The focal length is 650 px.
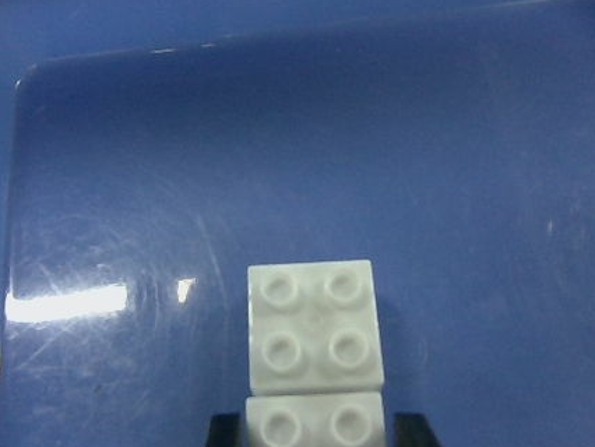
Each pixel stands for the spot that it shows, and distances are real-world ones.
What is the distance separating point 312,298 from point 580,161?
0.326 ft

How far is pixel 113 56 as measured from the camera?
0.22 m

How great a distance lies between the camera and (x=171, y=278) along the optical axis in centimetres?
18.8

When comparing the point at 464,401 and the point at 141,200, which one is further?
the point at 141,200

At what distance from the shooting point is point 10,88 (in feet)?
0.71

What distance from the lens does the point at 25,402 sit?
0.567 feet

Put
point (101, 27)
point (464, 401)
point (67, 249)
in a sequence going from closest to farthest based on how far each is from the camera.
point (464, 401) < point (67, 249) < point (101, 27)

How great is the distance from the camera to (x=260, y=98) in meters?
0.22

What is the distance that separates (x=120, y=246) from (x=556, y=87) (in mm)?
149

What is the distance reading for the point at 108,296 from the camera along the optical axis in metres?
0.19

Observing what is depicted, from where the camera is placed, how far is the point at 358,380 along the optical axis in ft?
0.51

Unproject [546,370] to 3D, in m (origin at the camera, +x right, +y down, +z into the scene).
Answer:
(0.066, 0.039, 0.175)

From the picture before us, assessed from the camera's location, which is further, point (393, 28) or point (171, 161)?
point (393, 28)

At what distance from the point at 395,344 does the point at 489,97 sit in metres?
0.09

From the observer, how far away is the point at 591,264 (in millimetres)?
188

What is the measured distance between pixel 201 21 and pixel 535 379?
0.15 meters

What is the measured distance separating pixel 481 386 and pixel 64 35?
0.17 m

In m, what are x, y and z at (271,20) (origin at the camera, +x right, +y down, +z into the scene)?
(-0.009, -0.070, 0.224)

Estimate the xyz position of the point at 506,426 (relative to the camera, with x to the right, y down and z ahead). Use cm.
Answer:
(5.3, 5.2, 16.9)

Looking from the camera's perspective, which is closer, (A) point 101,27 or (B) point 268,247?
(B) point 268,247

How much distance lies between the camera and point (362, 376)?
0.15m

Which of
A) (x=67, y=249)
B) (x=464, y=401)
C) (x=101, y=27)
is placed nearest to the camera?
(x=464, y=401)
